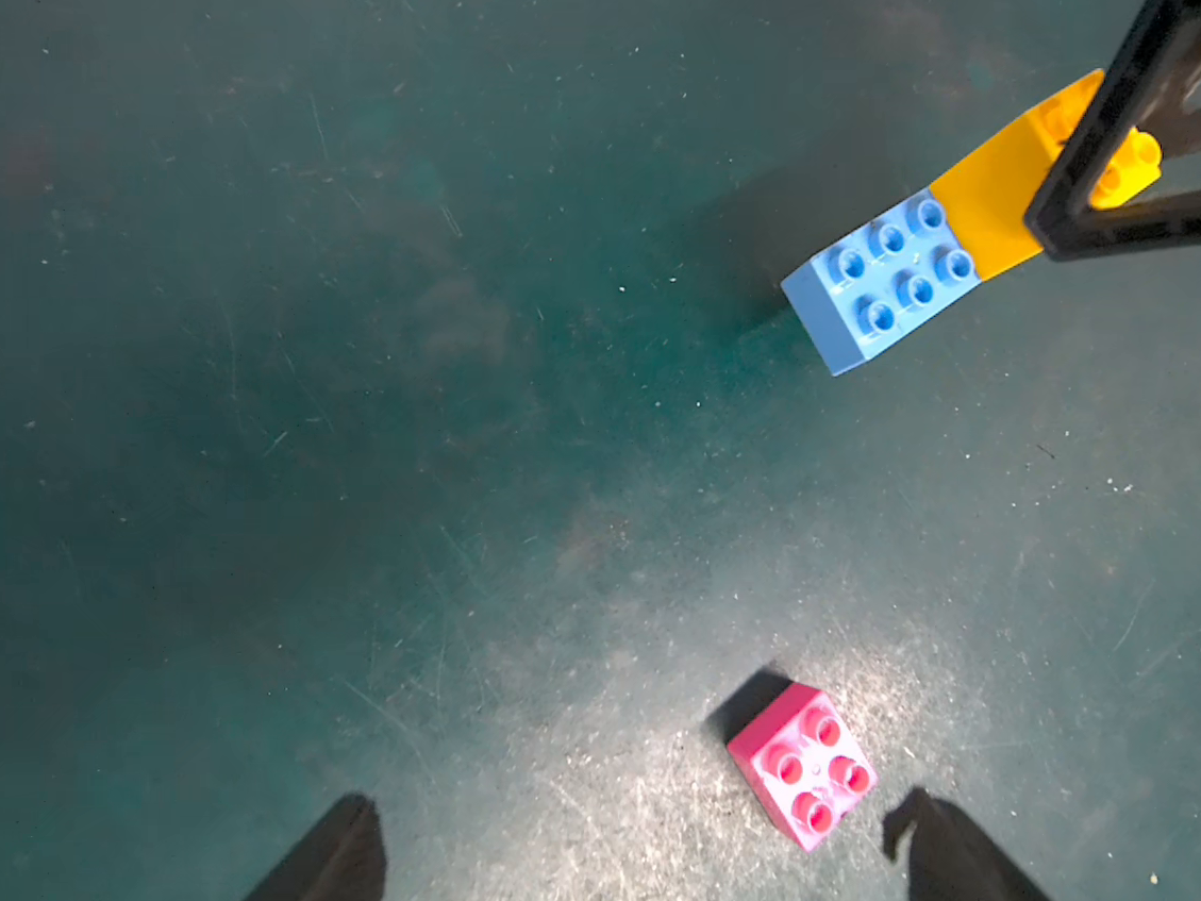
1. Width across the blue brick at 889,276, please.
My estimate is 0.030 meters.
2. Need to know how long the blue brick at 889,276 is before moving on.
Looks like 0.049 meters.
3. In this picture, how far from the camera is the blue brick at 889,276?
About 0.202 meters.
